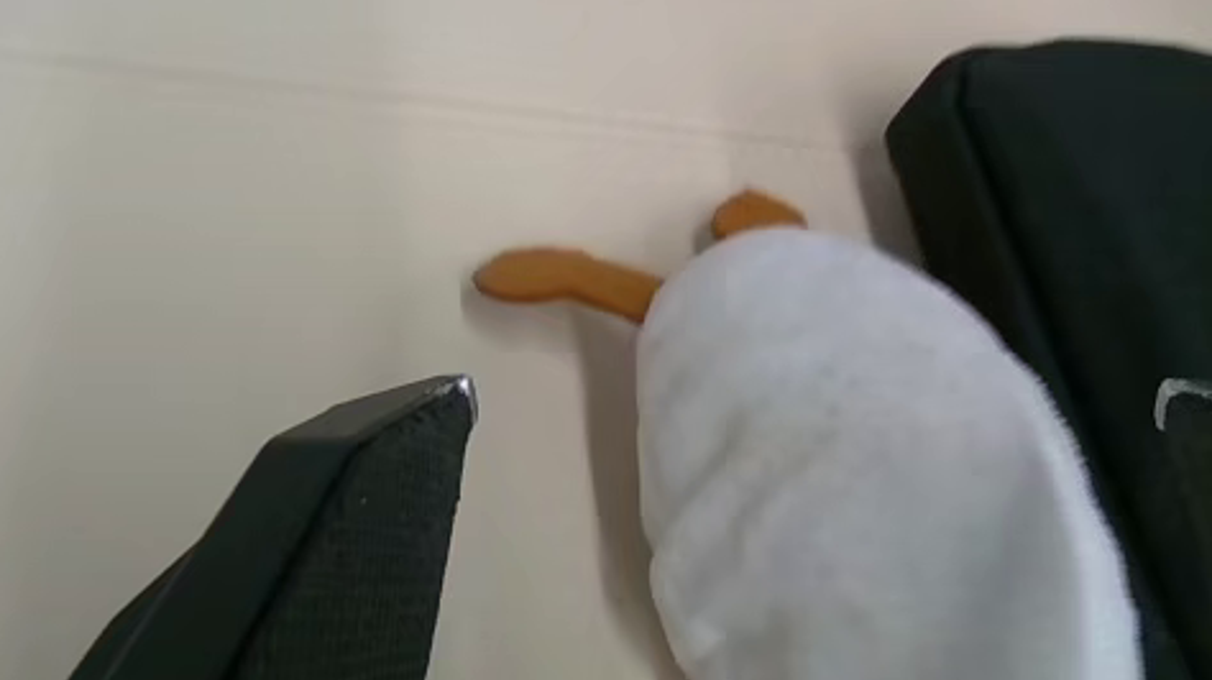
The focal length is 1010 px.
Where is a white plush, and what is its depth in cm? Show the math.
Location: (888, 573)
Edge pixels: (683, 668), (1092, 506)
Size in pixels = sqrt((1092 - 683)^2 + (668 - 506)^2) = 440 px
Actual size: about 5.8 cm
Depth = focal length * actual size / size in pixels = 1010 * 5.8 / 440 = 13.3 cm
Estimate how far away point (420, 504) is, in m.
0.088
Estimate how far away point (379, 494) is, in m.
0.079
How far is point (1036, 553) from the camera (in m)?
0.121
